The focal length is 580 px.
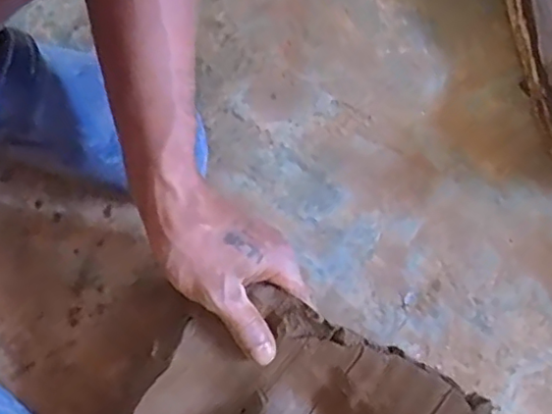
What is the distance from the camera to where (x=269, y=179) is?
50.0 centimetres

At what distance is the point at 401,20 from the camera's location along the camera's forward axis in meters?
0.51

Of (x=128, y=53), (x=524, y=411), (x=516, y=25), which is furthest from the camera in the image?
(x=516, y=25)

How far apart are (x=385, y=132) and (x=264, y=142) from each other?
104mm

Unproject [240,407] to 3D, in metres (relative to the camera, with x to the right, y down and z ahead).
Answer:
(-0.024, 0.145, 0.421)

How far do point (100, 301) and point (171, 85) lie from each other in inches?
8.75

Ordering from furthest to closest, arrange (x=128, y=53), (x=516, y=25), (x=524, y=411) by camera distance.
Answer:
(x=516, y=25)
(x=524, y=411)
(x=128, y=53)

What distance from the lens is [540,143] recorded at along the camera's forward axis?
17.90 inches

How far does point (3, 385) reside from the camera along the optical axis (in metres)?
0.49

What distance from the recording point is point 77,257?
51.1 cm

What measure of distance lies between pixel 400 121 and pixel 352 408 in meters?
0.24

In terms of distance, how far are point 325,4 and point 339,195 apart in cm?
17.6

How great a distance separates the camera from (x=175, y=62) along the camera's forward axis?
36.1cm

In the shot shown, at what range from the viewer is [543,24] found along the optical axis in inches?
17.91

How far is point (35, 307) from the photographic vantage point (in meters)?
0.51

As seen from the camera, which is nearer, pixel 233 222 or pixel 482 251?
pixel 233 222

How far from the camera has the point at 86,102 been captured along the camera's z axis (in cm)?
46.9

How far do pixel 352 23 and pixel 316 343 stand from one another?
0.29m

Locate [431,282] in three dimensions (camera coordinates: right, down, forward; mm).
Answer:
(130, 62, 462)

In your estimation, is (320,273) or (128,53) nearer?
(128,53)

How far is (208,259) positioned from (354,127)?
192mm

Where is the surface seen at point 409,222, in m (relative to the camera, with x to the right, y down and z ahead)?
(0.113, 0.013, 0.474)
